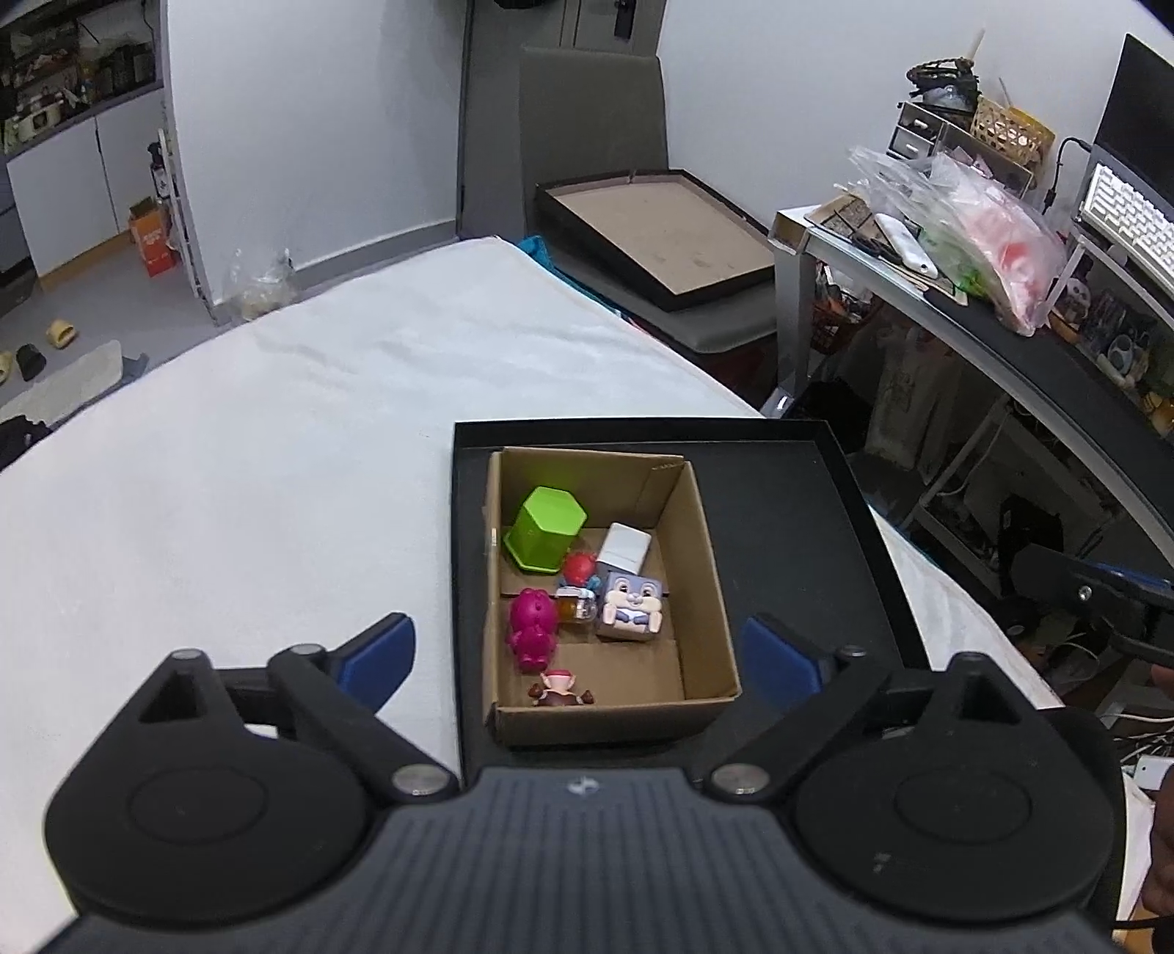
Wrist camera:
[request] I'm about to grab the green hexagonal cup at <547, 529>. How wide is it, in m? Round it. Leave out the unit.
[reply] 0.05
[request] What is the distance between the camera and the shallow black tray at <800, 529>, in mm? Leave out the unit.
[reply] 542
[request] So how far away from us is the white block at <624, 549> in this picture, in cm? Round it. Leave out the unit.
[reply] 47
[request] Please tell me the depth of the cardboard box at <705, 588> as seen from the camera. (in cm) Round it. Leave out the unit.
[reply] 39
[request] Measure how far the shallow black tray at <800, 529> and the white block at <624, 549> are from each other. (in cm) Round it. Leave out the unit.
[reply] 21
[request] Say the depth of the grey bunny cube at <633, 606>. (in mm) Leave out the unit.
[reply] 415
